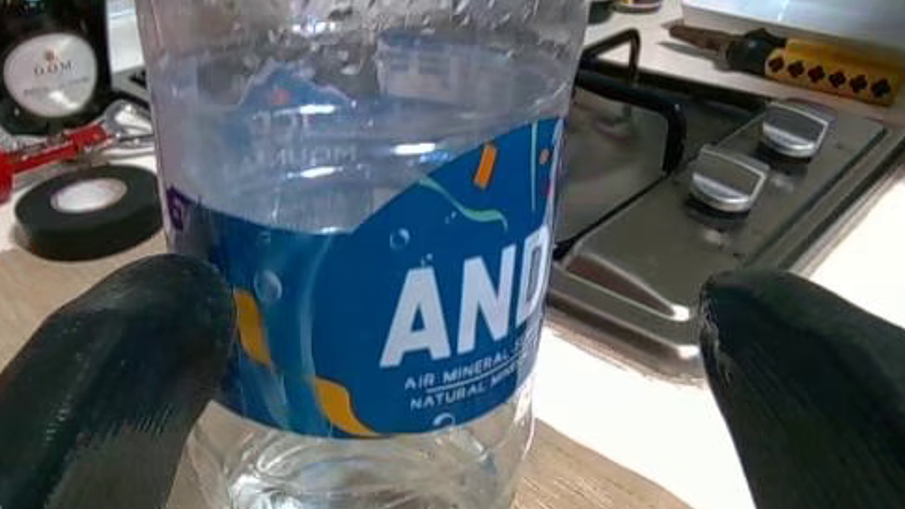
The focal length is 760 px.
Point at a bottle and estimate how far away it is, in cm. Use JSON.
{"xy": [362, 204], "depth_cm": 9.8}
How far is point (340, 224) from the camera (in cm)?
9.8
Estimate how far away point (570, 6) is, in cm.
10.6
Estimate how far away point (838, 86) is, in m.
0.526
